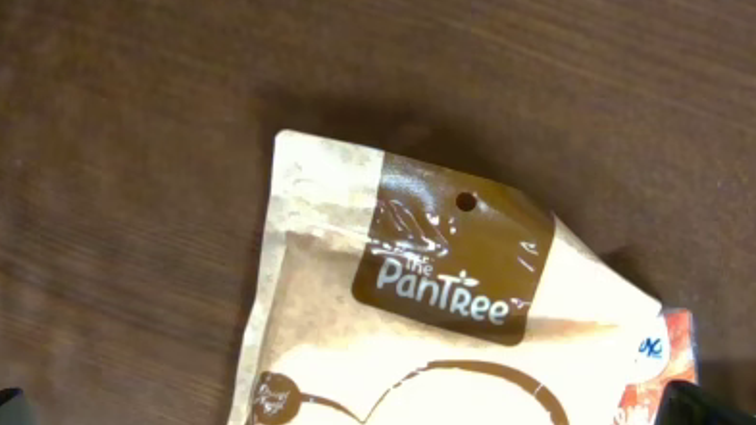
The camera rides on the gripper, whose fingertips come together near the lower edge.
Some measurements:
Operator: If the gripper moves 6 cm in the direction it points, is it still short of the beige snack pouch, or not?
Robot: yes
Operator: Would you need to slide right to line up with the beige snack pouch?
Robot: yes
